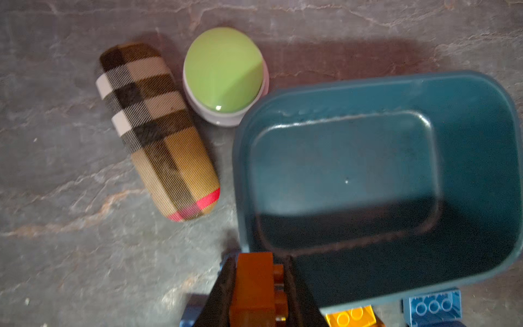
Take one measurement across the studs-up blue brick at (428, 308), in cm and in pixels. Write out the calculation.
True size ~ 6.8 cm
Edges: (403, 313), (461, 303)
Size in pixels = sqrt((461 - 403)**2 + (313 - 303)**2) = 59 px
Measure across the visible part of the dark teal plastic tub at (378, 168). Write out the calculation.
True size ~ 16.2 cm
Edges: (369, 79), (391, 299)
Size in pixels = sqrt((391 - 369)**2 + (299 - 79)**2) = 221 px
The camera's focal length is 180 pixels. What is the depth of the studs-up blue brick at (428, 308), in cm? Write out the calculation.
Distance = focal length * true size / size in pixels = 180 * 6.8 / 59 = 20.7 cm
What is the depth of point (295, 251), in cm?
20.0
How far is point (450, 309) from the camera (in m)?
0.211
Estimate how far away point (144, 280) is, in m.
0.192
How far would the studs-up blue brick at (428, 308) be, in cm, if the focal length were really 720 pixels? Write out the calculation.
Distance = focal length * true size / size in pixels = 720 * 6.8 / 59 = 83.0 cm
